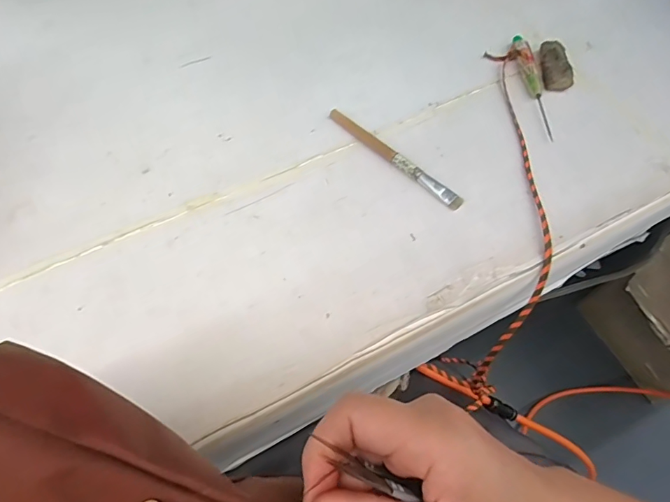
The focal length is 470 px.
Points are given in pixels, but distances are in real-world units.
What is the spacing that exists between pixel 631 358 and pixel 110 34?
3.585 feet

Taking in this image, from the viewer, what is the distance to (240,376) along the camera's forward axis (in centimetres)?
28.2

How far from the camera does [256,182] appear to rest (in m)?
0.36

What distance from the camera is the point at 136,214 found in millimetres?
343

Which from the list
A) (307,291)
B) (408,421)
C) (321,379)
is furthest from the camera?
(307,291)

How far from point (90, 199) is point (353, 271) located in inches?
8.10

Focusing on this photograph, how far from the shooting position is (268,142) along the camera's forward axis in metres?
0.38

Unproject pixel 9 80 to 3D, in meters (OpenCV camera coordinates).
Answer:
(-0.286, -0.149, 0.410)

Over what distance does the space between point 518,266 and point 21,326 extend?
1.080 ft

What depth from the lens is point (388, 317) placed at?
298mm

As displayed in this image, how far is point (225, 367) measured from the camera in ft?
0.94

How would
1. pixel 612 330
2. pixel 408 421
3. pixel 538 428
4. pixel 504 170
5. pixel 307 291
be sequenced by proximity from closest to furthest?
pixel 408 421 < pixel 307 291 < pixel 504 170 < pixel 538 428 < pixel 612 330

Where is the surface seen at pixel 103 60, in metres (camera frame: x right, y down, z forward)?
(-0.209, -0.172, 0.422)

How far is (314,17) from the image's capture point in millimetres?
457

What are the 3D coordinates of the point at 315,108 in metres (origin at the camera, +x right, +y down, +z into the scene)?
(-0.016, -0.119, 0.391)

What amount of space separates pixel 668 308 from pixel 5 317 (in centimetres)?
91.9

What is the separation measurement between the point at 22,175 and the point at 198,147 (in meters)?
0.14

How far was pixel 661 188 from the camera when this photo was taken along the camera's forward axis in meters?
0.34

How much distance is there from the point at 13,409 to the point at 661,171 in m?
0.41

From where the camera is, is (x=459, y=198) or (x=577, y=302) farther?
(x=577, y=302)

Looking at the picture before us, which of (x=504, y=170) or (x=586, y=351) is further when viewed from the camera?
(x=586, y=351)

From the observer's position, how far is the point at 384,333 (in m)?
0.29

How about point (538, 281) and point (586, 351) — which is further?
point (586, 351)
